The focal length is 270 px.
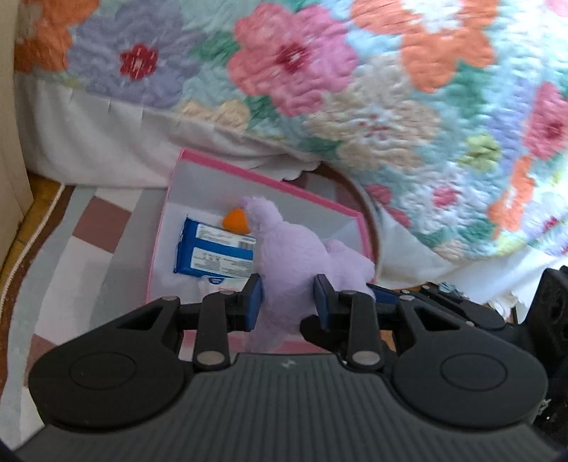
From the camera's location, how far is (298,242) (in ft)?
0.487

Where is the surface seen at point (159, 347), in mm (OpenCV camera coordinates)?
(-35, 35, 61)

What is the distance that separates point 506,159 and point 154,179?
487 millimetres

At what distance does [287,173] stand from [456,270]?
0.527 m

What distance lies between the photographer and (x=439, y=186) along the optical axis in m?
0.335

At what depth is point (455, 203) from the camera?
34.3cm

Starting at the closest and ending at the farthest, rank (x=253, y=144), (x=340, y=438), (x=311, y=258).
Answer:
(x=340, y=438) < (x=311, y=258) < (x=253, y=144)

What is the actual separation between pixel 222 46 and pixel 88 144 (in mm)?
204

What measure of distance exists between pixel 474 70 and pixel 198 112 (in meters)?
0.338

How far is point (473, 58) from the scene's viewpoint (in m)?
0.192

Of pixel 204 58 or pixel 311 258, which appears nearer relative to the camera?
pixel 311 258

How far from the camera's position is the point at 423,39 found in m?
0.197

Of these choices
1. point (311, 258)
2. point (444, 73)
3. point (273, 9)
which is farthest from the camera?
point (273, 9)

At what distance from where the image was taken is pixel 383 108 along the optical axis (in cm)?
27.0

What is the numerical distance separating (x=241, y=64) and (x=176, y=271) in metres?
0.268

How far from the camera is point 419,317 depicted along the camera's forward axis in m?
0.085

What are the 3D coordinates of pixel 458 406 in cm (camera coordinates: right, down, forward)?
(3.8, 4.1, 3.8)

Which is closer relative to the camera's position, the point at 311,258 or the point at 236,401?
the point at 236,401

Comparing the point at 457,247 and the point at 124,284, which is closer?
the point at 124,284

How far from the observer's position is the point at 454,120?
0.832 ft

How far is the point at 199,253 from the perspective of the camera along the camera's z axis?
326 millimetres

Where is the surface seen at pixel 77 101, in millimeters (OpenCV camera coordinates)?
(-239, -137, 209)

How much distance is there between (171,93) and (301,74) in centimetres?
15.8
